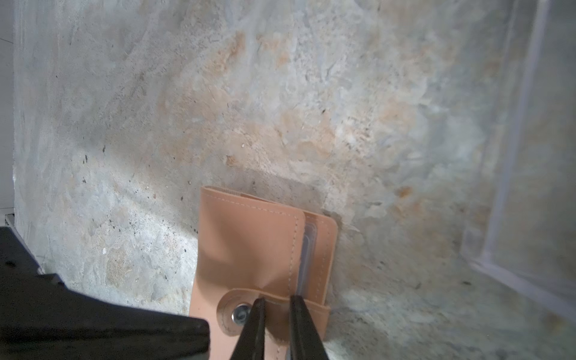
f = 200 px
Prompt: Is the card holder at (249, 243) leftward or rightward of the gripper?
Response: left

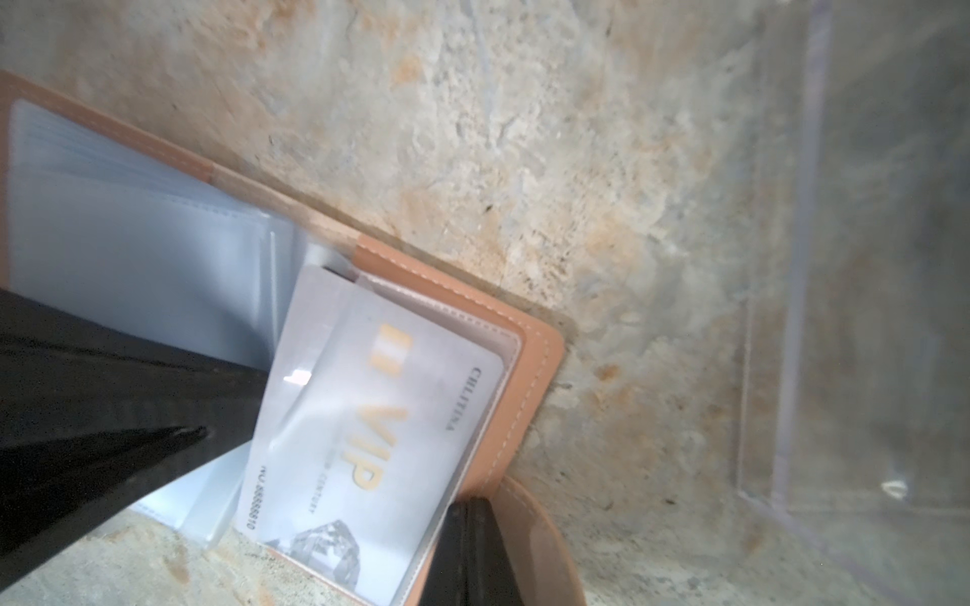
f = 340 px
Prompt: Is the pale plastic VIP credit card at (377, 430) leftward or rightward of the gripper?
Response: left

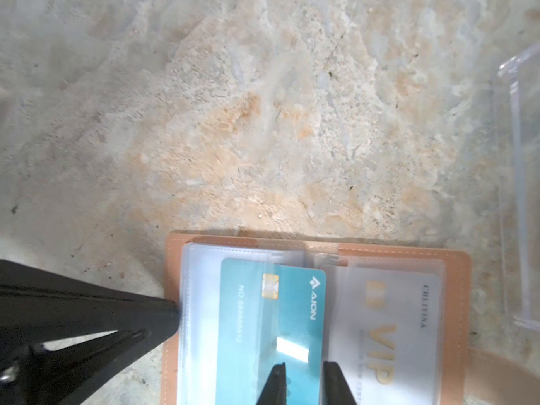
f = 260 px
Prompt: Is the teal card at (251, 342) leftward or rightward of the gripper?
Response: left

